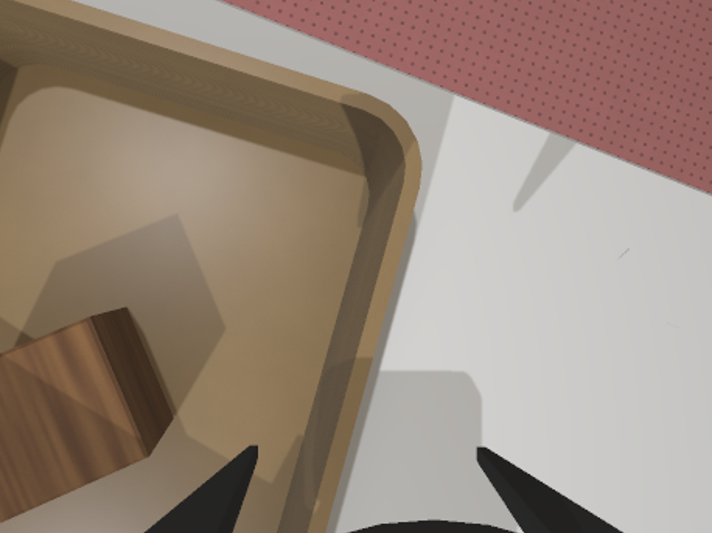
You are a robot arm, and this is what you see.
Am I, at my fingertips, closer than 0.094 metres to the bin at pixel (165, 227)?
(1) No
(2) Yes
Answer:
1
If the hand keeps moving straight where it points, how far until the fingertips are level with the cube, in m? No need to be exact.
Answer:
0.03 metres.
To line the hand up with the cube, how far left or right, and how far up or down?
(1) 0.10 metres right / 0.00 metres up
(2) 0.10 metres left / 0.00 metres up
Answer:
2
Point (470, 257): how far above or below the gripper axis, as the wrist camera sees it?
(1) 0.06 metres down
(2) 0.06 metres up
Answer:
2
